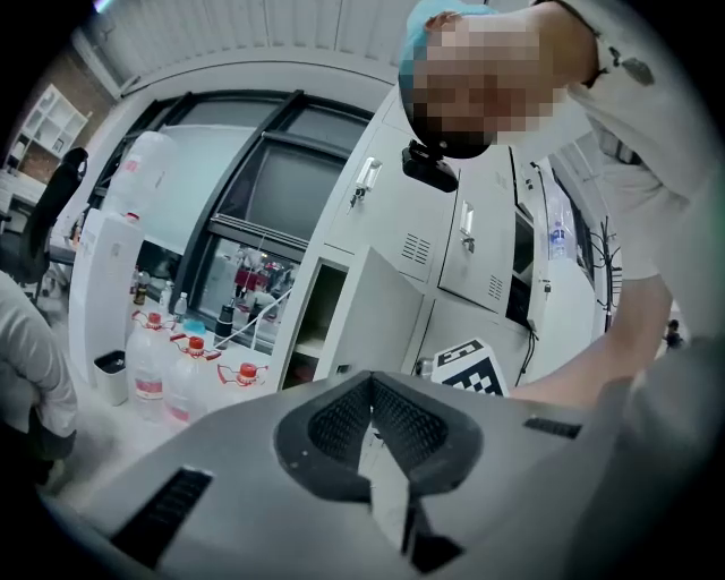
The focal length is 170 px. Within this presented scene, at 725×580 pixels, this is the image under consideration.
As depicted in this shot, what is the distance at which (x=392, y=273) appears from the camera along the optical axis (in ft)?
0.886

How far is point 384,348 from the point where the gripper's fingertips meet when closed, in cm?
18.6

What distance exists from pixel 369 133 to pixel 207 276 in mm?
1390

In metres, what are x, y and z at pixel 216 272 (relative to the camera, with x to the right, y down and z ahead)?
(-1.087, -0.120, 1.027)

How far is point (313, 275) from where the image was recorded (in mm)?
352

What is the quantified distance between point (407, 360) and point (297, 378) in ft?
1.450

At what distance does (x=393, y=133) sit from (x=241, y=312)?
1343 millimetres

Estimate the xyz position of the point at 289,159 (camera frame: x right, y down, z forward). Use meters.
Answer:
(-0.592, -1.022, 1.093)

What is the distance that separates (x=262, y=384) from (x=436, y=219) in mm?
793

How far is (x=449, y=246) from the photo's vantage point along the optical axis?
41.3 cm

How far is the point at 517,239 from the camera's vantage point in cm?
52.9

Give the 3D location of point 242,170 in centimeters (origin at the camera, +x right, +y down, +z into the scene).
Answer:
(-88.9, -86.7, 94.5)

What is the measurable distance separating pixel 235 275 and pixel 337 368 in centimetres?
124.9

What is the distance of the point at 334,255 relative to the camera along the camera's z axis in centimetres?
35.8

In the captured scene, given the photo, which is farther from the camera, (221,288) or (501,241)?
(221,288)

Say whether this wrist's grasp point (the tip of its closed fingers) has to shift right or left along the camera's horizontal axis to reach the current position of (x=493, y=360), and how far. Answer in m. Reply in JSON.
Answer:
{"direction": "right", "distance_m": 0.114}

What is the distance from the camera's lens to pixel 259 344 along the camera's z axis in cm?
98.6

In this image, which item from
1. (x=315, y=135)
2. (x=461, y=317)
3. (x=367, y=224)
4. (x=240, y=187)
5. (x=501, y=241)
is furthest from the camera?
(x=315, y=135)

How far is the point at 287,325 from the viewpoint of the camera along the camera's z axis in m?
0.333

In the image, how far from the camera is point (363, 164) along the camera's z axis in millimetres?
382

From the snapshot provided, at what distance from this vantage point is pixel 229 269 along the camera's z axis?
104.1cm

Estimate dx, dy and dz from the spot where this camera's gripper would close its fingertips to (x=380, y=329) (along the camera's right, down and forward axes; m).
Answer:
(0.016, 0.011, 0.156)

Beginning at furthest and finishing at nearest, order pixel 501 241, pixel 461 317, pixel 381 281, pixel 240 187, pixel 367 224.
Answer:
pixel 240 187
pixel 501 241
pixel 461 317
pixel 367 224
pixel 381 281

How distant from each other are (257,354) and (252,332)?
20.5 centimetres

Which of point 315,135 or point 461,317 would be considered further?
point 315,135

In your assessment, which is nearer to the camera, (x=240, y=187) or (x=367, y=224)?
(x=367, y=224)

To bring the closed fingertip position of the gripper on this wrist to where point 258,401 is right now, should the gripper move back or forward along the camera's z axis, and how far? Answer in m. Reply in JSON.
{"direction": "back", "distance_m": 0.049}
